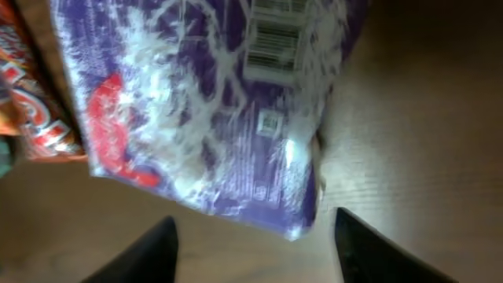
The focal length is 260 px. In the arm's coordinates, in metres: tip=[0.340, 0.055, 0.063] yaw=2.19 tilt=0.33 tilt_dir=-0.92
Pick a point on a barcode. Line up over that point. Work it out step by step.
Barcode: pixel (274, 39)
Spot straight below the gripper: (288, 149)
Gap right in the image: about 0.001 m
Gap up in the image: about 0.065 m
Image right, in the arm's axes = (cos(yaw), sin(yaw)) = (cos(2.19), sin(2.19)) = (-0.580, 0.814)
Image up, in the arm's axes = (-sin(yaw), cos(yaw)) = (-0.814, -0.580)
Move = gap right * image right + gap up * image up = 0.001 * (-0.580, 0.814) + 0.065 * (-0.814, -0.580) = (-0.053, -0.037) m
Goal = tip + move = (0.340, 0.055) + (-0.053, -0.037) = (0.287, 0.018) m
Distance to move = sqrt((-0.053)^2 + (-0.037)^2) = 0.065 m
Already lined up (within 0.02 m)? 0.065 >= 0.02, so no
